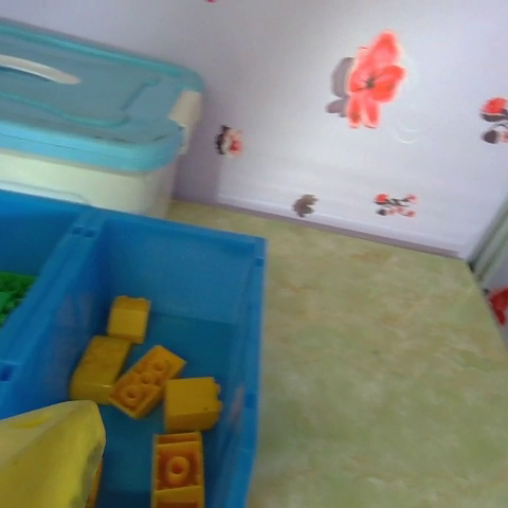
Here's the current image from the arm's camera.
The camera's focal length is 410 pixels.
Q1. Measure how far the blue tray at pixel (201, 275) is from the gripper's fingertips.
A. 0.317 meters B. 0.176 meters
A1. A.

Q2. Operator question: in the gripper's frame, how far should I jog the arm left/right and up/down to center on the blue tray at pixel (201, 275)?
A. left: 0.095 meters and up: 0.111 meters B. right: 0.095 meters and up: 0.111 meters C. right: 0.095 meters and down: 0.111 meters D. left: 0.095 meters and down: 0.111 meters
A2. D.

